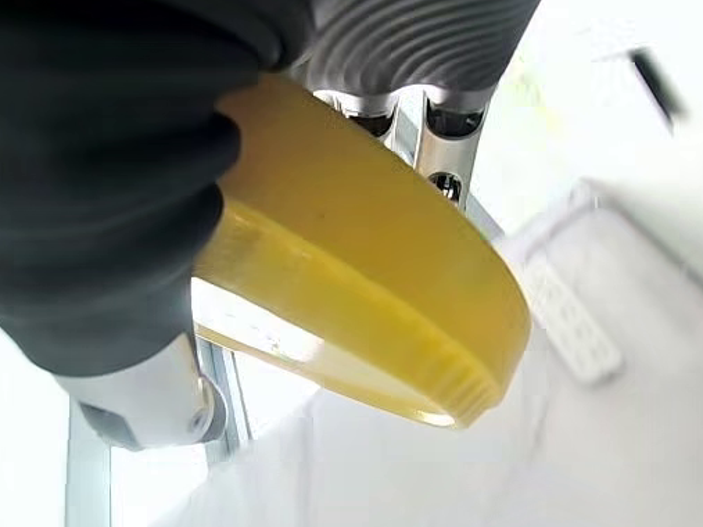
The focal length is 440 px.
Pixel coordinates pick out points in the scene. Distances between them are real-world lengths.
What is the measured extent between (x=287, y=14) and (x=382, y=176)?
0.134ft

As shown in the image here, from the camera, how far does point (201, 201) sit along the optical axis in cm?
6.6

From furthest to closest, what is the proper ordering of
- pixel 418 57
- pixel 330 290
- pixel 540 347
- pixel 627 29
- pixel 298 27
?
pixel 540 347
pixel 627 29
pixel 418 57
pixel 330 290
pixel 298 27

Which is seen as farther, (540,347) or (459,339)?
(540,347)

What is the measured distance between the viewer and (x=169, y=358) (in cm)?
7.8

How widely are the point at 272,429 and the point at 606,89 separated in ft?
2.560

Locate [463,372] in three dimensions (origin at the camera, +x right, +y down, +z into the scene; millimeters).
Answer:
(27, 27, 107)

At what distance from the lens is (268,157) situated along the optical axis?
0.086 metres

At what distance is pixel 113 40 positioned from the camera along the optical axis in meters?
0.046

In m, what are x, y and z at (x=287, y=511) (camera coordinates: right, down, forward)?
(-0.107, 0.413, 0.711)

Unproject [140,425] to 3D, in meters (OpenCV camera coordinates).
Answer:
(-0.042, 0.032, 0.086)

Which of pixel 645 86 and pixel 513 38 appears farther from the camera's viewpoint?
pixel 645 86

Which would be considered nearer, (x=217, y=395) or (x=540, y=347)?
(x=217, y=395)

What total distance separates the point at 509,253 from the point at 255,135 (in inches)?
33.96

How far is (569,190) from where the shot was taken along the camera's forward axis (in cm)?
86.7

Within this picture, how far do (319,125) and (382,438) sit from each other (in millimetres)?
738

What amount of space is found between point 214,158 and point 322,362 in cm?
16.2

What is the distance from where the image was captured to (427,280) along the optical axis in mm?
100

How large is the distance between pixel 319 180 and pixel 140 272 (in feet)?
0.136

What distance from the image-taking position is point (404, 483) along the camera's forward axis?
70.9cm

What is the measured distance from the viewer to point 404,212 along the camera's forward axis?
0.099 metres

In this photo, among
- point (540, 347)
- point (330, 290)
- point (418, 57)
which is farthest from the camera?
point (540, 347)

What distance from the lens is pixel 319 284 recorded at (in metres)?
0.090
